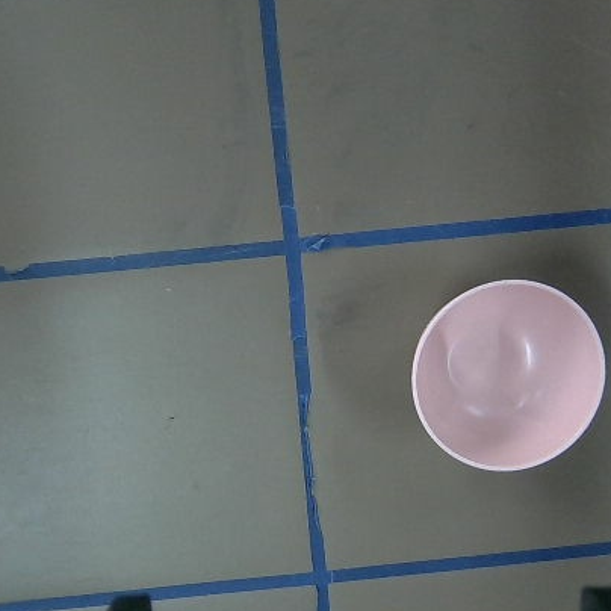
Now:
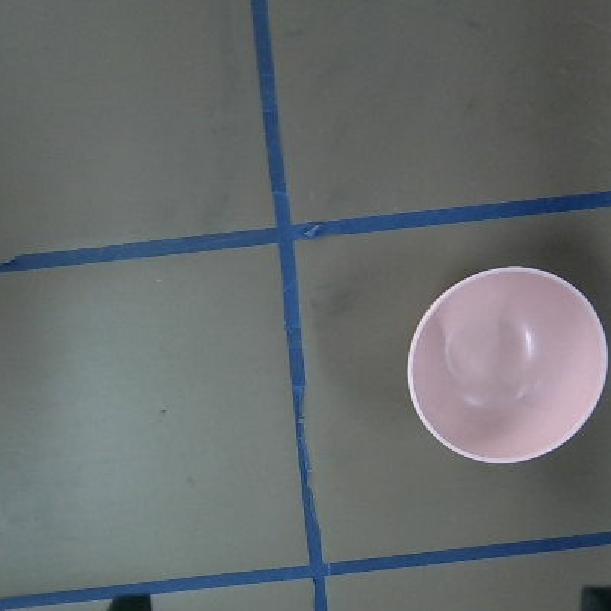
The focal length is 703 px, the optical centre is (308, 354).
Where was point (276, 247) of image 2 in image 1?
[283, 259]
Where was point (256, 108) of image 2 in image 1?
[266, 124]
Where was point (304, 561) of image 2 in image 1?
[308, 568]
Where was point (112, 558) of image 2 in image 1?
[118, 564]
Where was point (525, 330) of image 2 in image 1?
[525, 342]
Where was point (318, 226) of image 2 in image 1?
[324, 238]
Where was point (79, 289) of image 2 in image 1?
[91, 298]
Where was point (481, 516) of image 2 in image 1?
[481, 525]
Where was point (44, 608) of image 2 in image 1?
out of view
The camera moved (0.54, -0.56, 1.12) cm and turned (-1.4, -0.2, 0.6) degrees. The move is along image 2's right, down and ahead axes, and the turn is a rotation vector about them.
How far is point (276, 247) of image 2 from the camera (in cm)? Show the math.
Match in image 1: (283, 259)
Lens distortion: small
Without the rotation = (283, 259) rotated by (1.4, 0.2, -0.6) degrees = (284, 242)
Parallax in x = 284 − 276 = 8 px, too small to triangulate
Estimated depth ≈ 45.4 cm
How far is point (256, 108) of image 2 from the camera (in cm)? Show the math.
Match in image 1: (266, 124)
Lens distortion: small
Without the rotation = (266, 124) rotated by (1.4, 0.2, -0.6) degrees = (266, 105)
Parallax in x = 266 − 256 = 10 px
Pixels from centre = 266 − 308 = -42 px
Depth = (focal length × move right − pixels from centre × move ahead) ÷ parallax = (703 × 0.54 − (-42) × 1.12) ÷ 10 = (379.62 − (-47.04)) ÷ 10 = 426.66 ÷ 10 = 42.7 cm
